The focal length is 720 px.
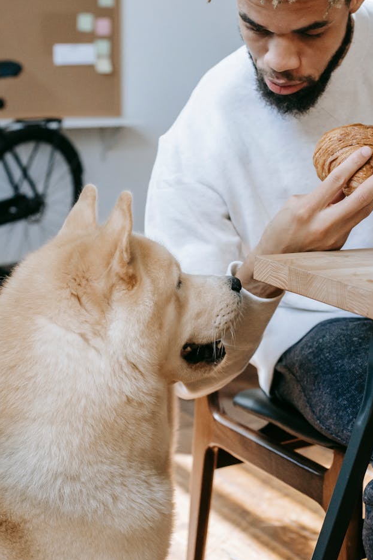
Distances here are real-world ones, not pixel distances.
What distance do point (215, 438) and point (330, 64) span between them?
28.7 inches

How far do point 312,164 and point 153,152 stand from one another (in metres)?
3.13

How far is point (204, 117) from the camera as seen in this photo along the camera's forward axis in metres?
1.42

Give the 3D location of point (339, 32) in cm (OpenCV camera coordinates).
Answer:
(27, -44, 129)

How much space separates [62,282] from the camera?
3.19 ft

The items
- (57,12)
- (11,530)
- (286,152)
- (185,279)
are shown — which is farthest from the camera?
(57,12)

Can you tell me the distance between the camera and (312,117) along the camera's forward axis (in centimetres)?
136

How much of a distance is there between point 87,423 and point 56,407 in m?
0.05

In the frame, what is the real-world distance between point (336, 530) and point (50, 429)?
390mm

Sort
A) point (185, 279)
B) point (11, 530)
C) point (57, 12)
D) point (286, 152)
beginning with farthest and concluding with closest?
point (57, 12) > point (286, 152) > point (185, 279) > point (11, 530)

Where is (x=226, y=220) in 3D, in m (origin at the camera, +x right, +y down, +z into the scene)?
(0.08, -0.11, 1.38)

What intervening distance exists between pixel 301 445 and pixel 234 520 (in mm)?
601

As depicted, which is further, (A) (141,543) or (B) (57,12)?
(B) (57,12)

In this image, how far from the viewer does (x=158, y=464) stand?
110 cm

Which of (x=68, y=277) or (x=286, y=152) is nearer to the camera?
(x=68, y=277)

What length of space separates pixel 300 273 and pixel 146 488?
1.40 feet

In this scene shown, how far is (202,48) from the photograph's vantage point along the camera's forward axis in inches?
171

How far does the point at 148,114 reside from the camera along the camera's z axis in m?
4.33

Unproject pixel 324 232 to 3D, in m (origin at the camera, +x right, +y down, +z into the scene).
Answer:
(0.20, -0.07, 1.03)

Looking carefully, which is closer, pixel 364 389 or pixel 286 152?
pixel 364 389

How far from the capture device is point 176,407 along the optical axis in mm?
1209

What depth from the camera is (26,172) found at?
391cm

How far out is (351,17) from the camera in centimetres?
137
